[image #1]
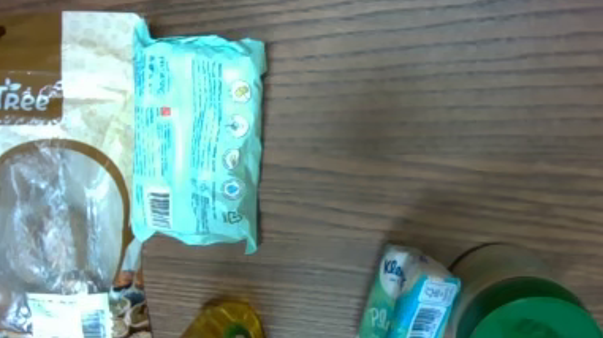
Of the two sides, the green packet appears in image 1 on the left.
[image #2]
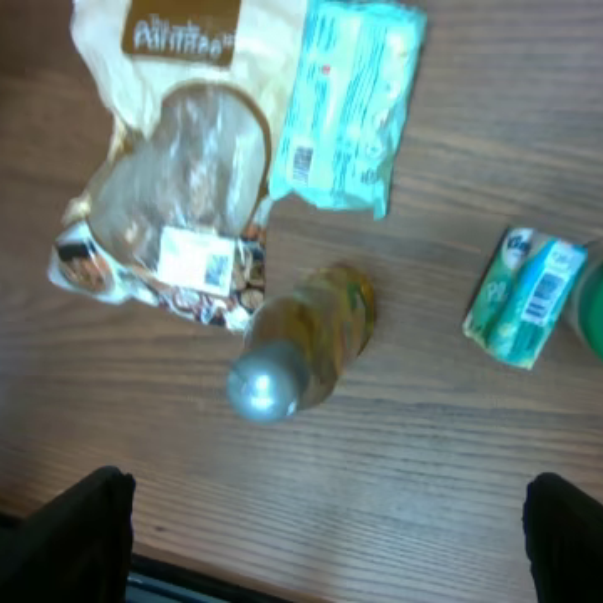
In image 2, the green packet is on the right.
